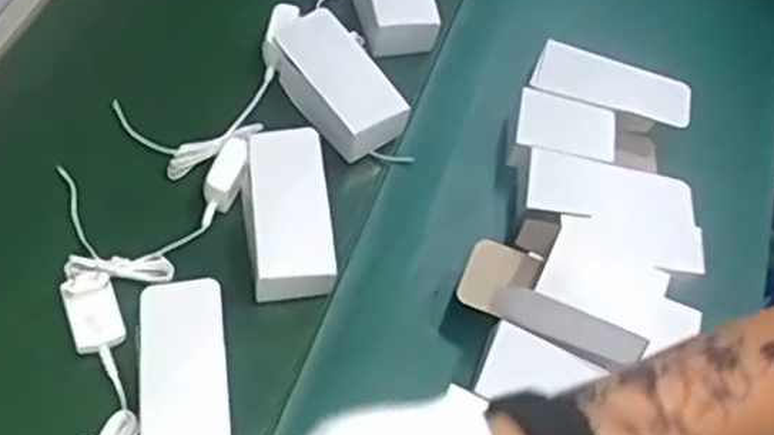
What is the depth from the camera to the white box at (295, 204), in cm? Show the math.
Edge pixels: (275, 130), (297, 299)
True size across the line of sight ≈ 14.7 cm
Size in pixels = √((297 − 275)² + (299 − 130)²) = 170 px
Focal length ≈ 830 px
Depth = focal length × true size / size in pixels = 830 × 14.7 / 170 = 71.8 cm
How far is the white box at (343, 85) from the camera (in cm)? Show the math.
Edge pixels: (286, 24), (386, 144)
True size across the line of sight ≈ 14.8 cm
Size in pixels = √((386 − 286)² + (144 − 24)²) = 156 px
Depth = focal length × true size / size in pixels = 830 × 14.8 / 156 = 78.7 cm
